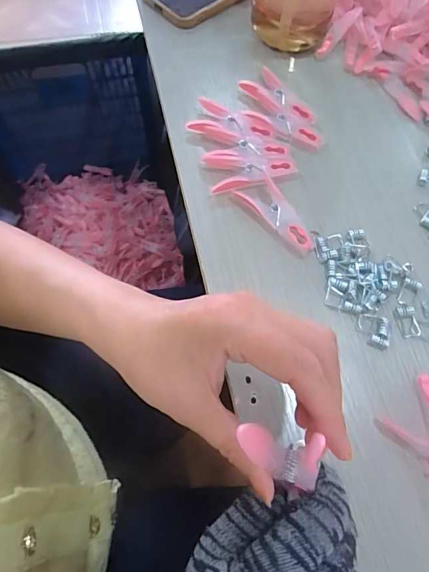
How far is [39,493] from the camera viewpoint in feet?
0.830

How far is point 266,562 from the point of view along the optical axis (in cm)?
18.1

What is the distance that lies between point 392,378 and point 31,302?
0.255 m

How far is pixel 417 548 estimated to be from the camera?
0.815 ft

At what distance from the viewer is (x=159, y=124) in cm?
111.6

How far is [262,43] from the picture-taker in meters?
0.421

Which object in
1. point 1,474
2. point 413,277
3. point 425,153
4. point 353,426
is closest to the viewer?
point 1,474

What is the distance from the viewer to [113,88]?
1.023m

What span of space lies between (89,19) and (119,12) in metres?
0.118

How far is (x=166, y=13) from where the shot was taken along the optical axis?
43.3 centimetres

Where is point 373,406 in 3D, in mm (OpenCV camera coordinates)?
(111, 83, 276)

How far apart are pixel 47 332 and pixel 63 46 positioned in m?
0.836

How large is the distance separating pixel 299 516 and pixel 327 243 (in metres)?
0.201

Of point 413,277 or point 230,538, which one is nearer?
point 230,538

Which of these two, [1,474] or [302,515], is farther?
[1,474]

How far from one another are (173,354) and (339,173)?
0.244 metres

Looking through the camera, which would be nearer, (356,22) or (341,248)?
(341,248)

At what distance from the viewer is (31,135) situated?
1091 mm

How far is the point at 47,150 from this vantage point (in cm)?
114.2

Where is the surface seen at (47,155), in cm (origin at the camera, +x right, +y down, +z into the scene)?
(-46.0, -36.1, 115.1)

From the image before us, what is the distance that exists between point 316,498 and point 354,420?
0.093 m

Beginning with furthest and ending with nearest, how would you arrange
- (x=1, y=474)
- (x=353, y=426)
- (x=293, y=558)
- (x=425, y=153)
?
(x=425, y=153) → (x=353, y=426) → (x=1, y=474) → (x=293, y=558)

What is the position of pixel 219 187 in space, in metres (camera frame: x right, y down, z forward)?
(0.005, -0.083, 0.340)
